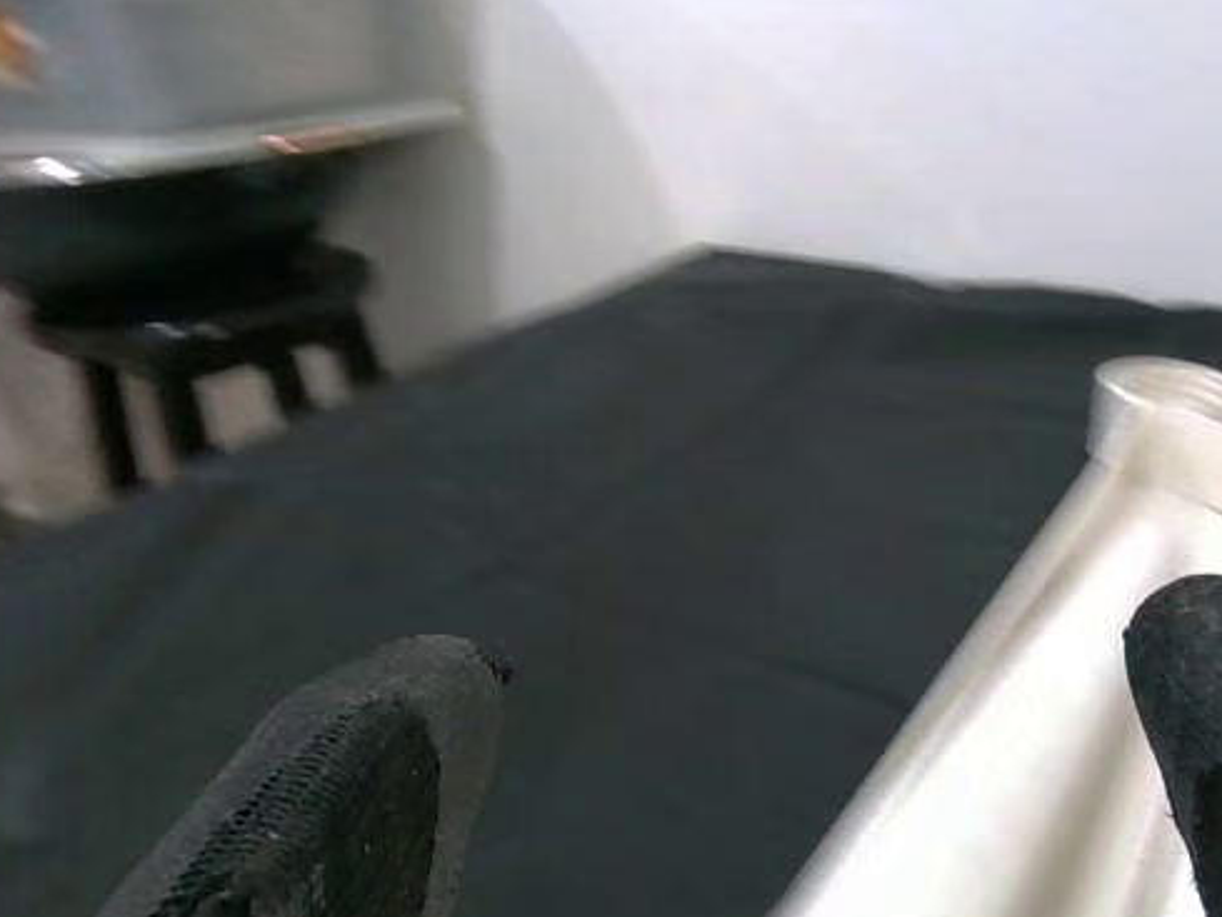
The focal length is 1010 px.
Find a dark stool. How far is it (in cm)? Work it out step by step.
Pixel: (201, 323)
Edge pixels: (87, 394), (368, 275)
Size in the image = √((368 - 87)² + (394 - 275)²) = 305 px
True size ≈ 24.4 cm
Depth = focal length · true size / size in the image = 1010 · 24.4 / 305 = 80.8 cm
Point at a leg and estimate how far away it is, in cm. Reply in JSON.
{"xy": [111, 428], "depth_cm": 82.6}
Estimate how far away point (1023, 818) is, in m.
0.183
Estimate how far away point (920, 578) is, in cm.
34.1
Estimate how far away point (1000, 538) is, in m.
0.362
